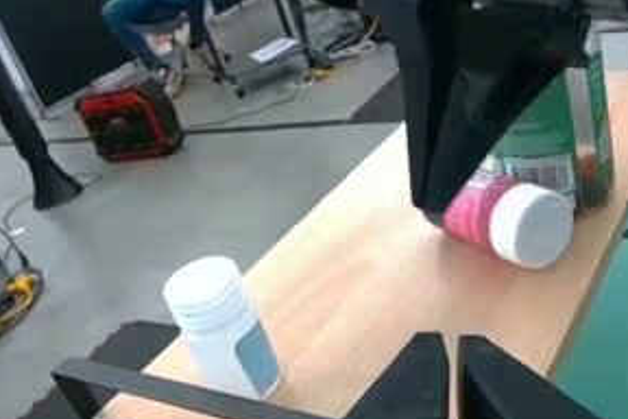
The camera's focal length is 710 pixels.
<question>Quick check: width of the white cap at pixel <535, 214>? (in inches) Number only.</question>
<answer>1.5</answer>
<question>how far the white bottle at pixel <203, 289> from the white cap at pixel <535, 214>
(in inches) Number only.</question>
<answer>5.8</answer>
